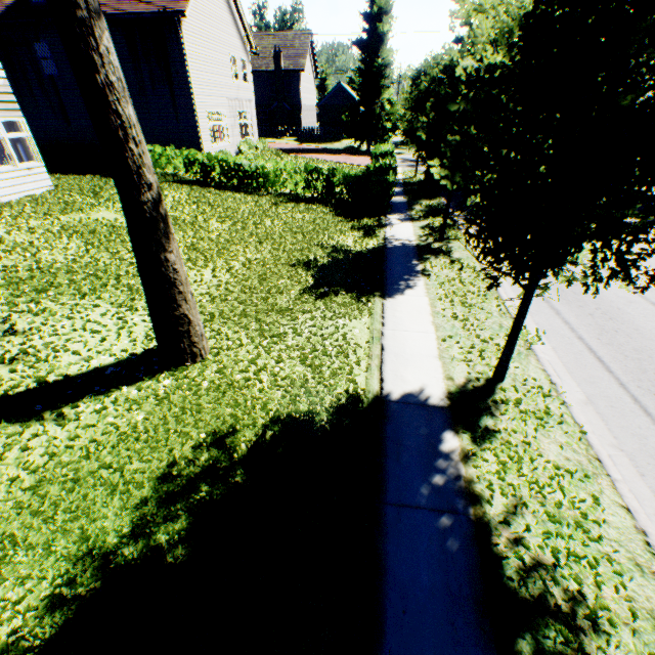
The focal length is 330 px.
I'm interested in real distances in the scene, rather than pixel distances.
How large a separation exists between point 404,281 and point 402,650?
799 cm

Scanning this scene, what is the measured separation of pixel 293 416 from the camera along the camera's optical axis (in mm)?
5223

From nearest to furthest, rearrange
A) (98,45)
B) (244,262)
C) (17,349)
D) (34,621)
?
(34,621)
(98,45)
(17,349)
(244,262)

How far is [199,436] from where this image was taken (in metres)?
4.74

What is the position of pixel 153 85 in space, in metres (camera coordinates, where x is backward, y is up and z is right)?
(-18.67, 13.80, -9.95)

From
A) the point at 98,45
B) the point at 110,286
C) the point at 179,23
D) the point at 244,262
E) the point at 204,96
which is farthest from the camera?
the point at 204,96

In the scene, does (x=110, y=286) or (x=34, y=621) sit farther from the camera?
(x=110, y=286)

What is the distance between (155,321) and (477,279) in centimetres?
852

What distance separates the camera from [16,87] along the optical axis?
19.8 m

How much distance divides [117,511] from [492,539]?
4.35m

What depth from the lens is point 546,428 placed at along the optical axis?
16.9ft

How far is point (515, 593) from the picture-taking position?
3.36 meters

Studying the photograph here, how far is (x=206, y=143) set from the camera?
2031 centimetres

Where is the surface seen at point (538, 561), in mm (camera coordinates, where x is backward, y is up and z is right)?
(-3619, -2584, 2335)

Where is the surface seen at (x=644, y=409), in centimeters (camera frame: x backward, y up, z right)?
(-560, -141, 542)

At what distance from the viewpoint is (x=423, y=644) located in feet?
10.0

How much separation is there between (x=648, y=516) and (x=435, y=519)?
2738 millimetres

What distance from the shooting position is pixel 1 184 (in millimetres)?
11617

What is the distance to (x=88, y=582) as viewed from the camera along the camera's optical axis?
3244mm

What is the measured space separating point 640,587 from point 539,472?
1.35 metres

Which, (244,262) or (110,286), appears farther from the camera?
(244,262)

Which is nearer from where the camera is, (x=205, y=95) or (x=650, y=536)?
(x=650, y=536)

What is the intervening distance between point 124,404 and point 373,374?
4.18 meters
